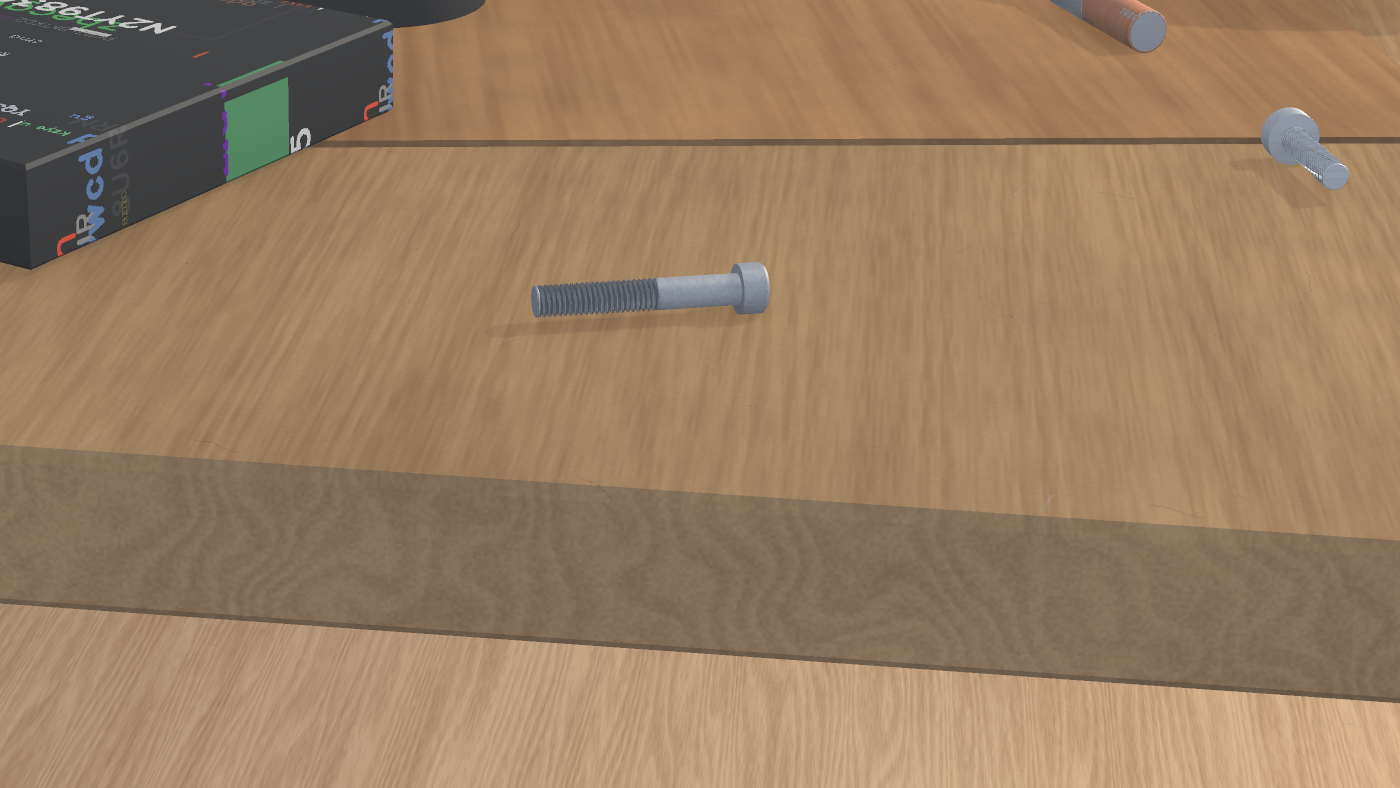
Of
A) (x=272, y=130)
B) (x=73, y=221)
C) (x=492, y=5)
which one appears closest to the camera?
(x=73, y=221)

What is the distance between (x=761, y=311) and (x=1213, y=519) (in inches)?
4.14

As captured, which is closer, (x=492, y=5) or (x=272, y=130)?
(x=272, y=130)

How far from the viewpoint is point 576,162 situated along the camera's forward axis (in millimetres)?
606

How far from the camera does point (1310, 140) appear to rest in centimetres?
61.3

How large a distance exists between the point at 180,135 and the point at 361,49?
6.2 cm

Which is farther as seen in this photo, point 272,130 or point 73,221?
point 272,130

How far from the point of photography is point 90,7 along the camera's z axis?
0.62m

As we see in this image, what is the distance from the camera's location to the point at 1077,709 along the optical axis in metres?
2.15

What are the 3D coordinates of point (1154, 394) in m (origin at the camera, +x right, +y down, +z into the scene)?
(0.079, 0.000, 0.503)

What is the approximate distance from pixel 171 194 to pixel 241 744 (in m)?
1.54

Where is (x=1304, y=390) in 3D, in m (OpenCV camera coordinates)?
(0.105, -0.001, 0.508)

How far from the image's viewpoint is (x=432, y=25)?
2.265 ft

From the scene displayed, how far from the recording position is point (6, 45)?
1.939ft

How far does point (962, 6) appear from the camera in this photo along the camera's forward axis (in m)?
0.73

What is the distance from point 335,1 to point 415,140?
86 millimetres

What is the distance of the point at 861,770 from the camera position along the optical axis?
2.06 m

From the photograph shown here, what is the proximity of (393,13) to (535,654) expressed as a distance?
153.9 cm

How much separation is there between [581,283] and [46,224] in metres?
0.10

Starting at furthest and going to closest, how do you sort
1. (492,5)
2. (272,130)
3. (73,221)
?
(492,5)
(272,130)
(73,221)

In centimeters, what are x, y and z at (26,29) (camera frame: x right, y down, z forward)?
(-13.9, -7.5, 60.2)

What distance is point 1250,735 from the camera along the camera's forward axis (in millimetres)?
2128
